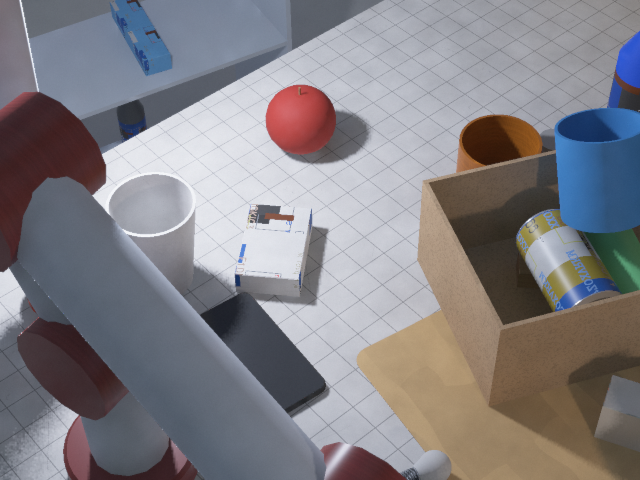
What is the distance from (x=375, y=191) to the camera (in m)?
1.337

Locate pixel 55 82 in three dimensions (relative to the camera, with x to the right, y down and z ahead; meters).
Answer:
(-0.464, -0.276, 2.051)

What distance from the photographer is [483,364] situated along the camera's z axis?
1.119 metres

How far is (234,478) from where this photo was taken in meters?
0.780

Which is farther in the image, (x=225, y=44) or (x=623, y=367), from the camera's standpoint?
(x=225, y=44)

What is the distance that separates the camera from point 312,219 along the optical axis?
1.309m

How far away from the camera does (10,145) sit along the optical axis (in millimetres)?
836

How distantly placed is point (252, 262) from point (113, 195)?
0.528 ft

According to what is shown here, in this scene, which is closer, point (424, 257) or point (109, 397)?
point (109, 397)

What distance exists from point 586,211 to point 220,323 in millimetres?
384

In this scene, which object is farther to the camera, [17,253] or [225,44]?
[225,44]

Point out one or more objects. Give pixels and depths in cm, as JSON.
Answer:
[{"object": "can", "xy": [563, 262], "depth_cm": 114.3}, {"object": "phone", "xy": [265, 351], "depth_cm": 117.5}]

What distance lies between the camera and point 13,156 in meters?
0.833

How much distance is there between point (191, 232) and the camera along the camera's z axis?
46.50 inches

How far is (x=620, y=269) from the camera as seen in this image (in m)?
1.172

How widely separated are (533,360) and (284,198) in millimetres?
371

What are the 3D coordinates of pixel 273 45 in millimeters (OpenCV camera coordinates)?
(-84, -351, 2111)

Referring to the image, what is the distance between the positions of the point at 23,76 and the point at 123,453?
339 mm
